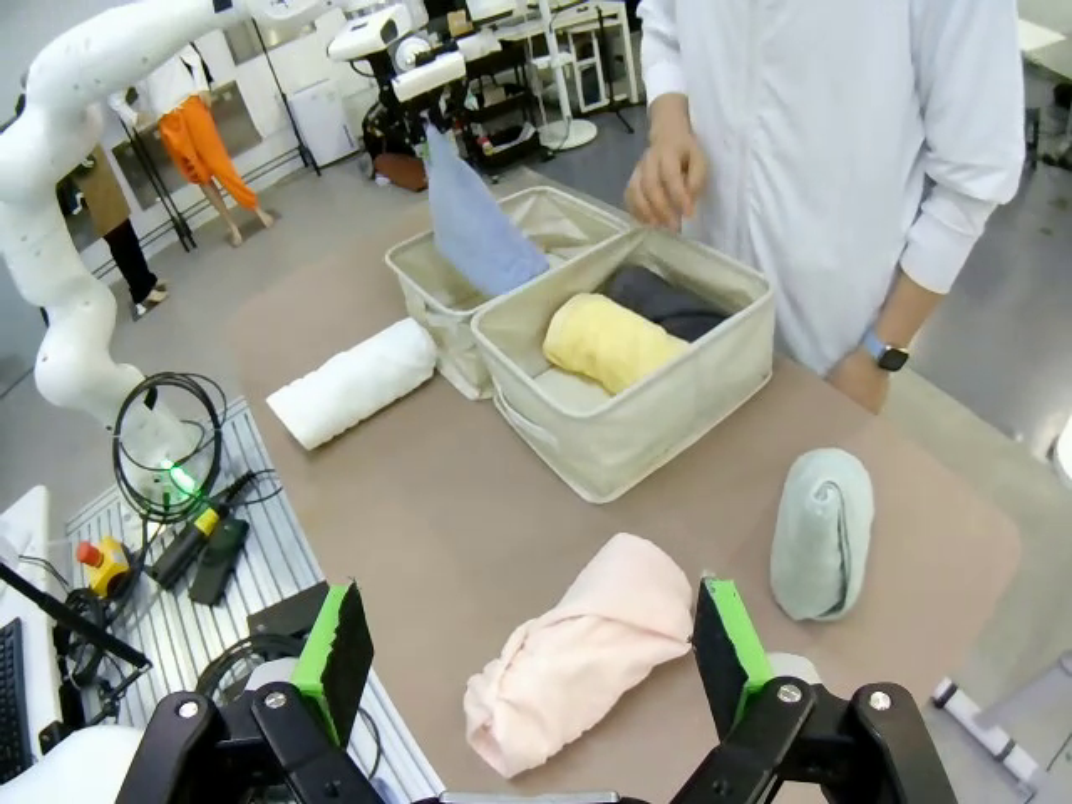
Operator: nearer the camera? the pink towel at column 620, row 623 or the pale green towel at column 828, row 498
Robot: the pale green towel
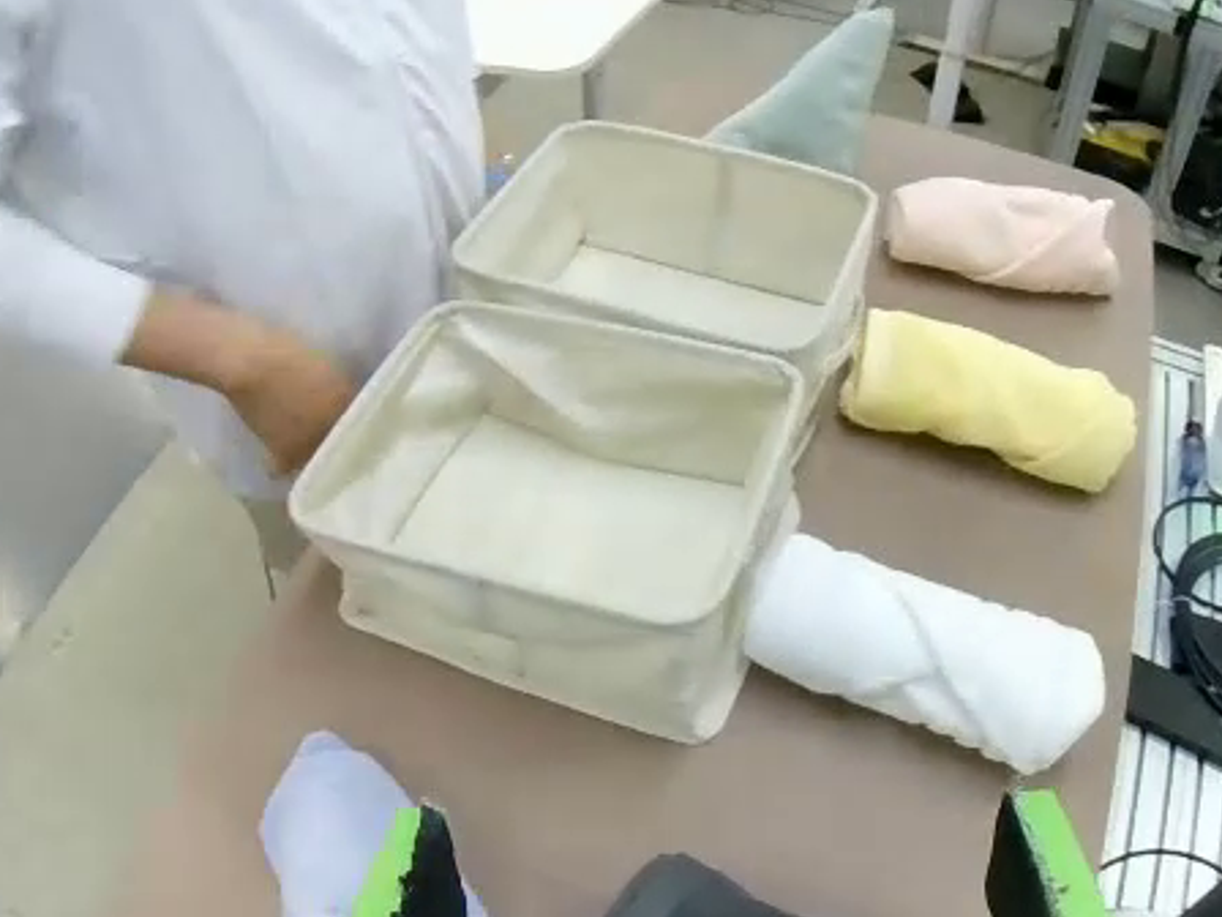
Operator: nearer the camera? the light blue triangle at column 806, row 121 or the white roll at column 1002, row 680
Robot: the white roll
